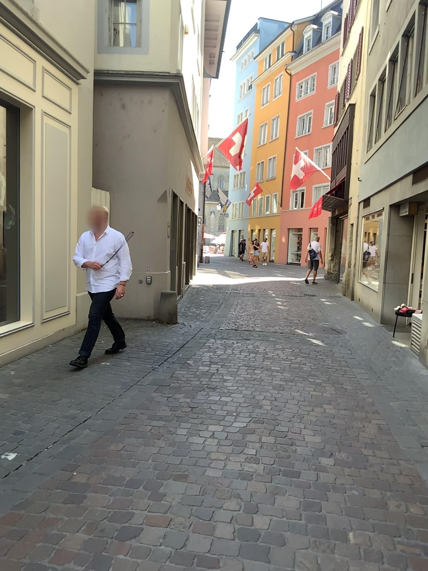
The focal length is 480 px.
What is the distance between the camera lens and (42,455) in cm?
307

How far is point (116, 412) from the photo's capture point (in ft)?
12.6

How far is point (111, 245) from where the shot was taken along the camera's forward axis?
4914mm

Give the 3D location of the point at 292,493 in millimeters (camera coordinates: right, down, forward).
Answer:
(434, 1175, 2676)

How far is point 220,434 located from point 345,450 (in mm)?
877

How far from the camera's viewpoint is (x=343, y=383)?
4898 mm

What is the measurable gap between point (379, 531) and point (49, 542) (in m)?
1.59

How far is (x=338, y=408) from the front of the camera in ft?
13.6

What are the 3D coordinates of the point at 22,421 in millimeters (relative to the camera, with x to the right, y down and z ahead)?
(-1449, 1036, 3580)

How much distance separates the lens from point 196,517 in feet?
7.87

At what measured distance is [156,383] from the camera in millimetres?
4641

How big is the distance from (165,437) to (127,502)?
87 centimetres

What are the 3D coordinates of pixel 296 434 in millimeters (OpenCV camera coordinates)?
(600, 1110, 3498)

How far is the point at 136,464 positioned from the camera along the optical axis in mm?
2959

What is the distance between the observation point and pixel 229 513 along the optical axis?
2.45 meters
